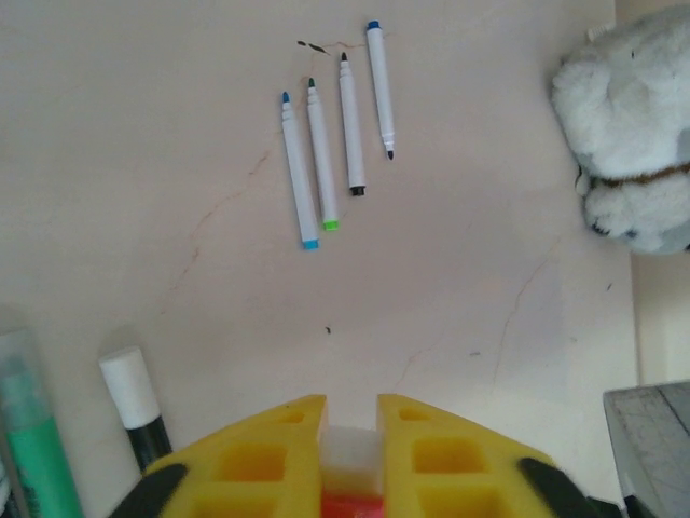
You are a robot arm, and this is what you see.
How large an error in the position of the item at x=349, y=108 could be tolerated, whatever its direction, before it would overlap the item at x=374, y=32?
2.1cm.
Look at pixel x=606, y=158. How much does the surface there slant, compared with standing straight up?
0 deg.
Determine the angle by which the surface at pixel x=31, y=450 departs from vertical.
85 deg.
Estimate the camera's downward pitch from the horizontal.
53 deg.
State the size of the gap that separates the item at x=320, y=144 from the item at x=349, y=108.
1.4cm.
